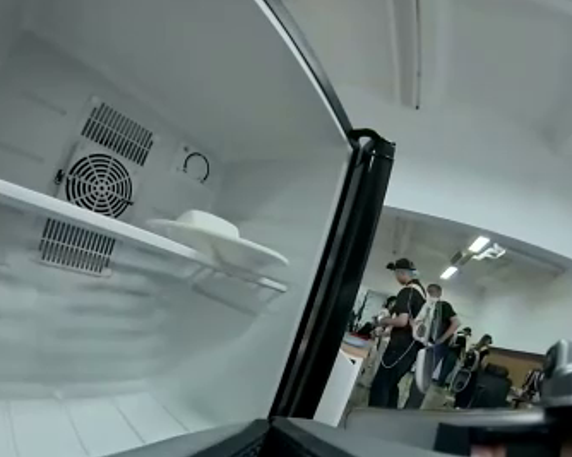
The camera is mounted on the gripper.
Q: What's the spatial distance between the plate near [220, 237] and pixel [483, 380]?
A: 398.5 cm
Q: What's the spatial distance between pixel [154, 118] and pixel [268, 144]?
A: 15.9 cm
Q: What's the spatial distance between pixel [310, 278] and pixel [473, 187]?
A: 284.9 cm
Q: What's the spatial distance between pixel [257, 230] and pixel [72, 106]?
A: 27.8 cm
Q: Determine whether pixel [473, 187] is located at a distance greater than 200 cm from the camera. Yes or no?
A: yes
